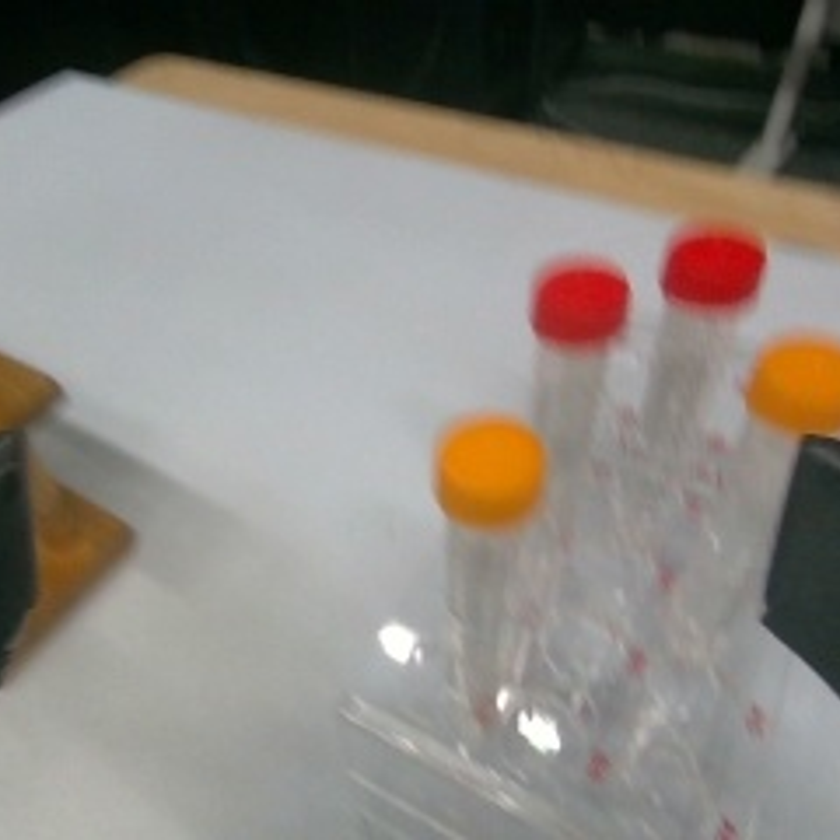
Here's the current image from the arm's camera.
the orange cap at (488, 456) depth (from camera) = 6 in.
